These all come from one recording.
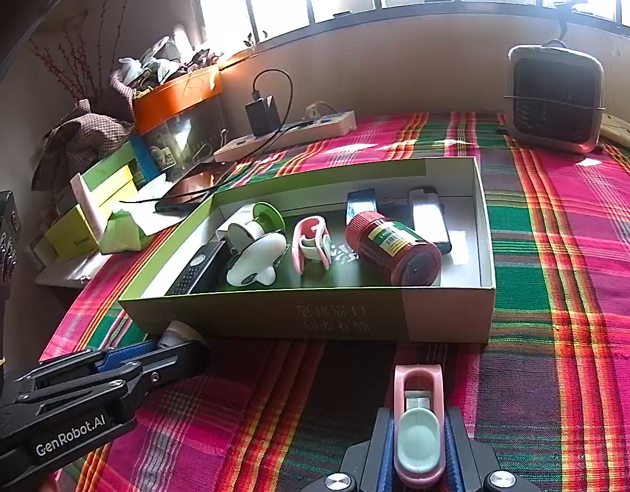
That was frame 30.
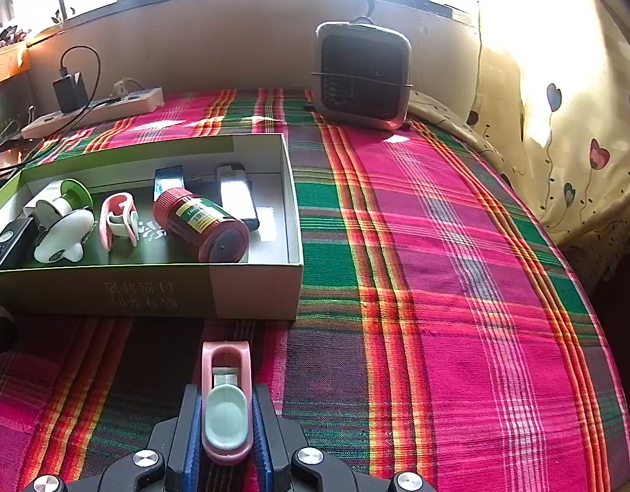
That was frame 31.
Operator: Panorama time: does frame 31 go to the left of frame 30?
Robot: No.
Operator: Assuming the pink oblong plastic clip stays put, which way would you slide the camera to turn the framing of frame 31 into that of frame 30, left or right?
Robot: Left.
